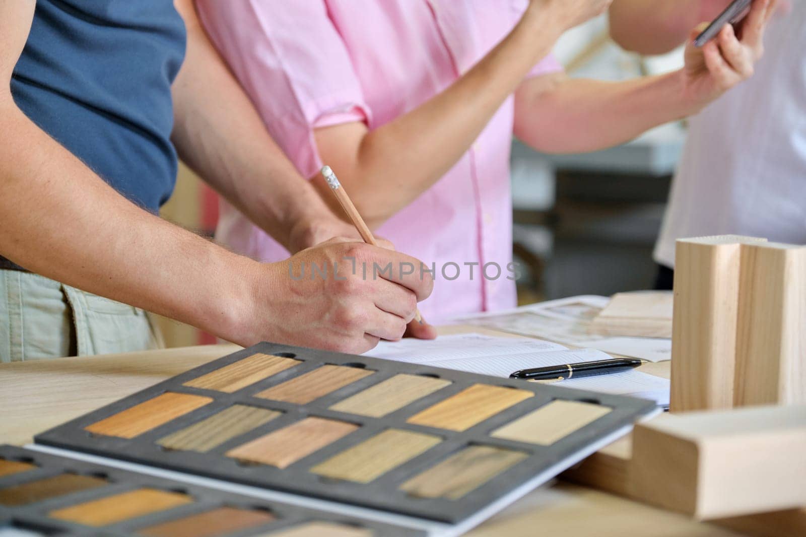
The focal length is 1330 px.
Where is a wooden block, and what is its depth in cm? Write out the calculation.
Position in the image: (706, 321)
Opposite edges: (698, 409), (713, 237)
Span in the image = √((713 − 698)² + (409 − 237)²) = 173 px
Real span ≈ 10.8 cm
Distance from the camera = focal length × real span / span in the image = 1330 × 10.8 / 173 = 83.0 cm
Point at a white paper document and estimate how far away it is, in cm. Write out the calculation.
Position in the image: (521, 358)
Opposite edges: (366, 353), (668, 385)
Span in the image = √((668 − 366)² + (385 − 353)²) = 304 px
Real span ≈ 24.0 cm
Distance from the camera = focal length × real span / span in the image = 1330 × 24.0 / 304 = 105.0 cm
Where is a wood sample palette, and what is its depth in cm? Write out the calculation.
Position in the image: (354, 430)
Opposite edges: (40, 435), (650, 411)
Span in the image = √((650 − 40)² + (435 − 411)²) = 610 px
Real span ≈ 36.2 cm
Distance from the camera = focal length × real span / span in the image = 1330 × 36.2 / 610 = 78.9 cm
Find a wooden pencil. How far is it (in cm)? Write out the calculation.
Position in the image: (354, 214)
Opposite edges: (323, 168), (421, 323)
Span in the image = √((421 − 323)² + (323 − 168)²) = 183 px
Real span ≈ 15.1 cm
Distance from the camera = focal length × real span / span in the image = 1330 × 15.1 / 183 = 109.7 cm
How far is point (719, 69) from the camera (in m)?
1.369
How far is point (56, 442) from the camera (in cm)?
80.7
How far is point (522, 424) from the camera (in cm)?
78.0
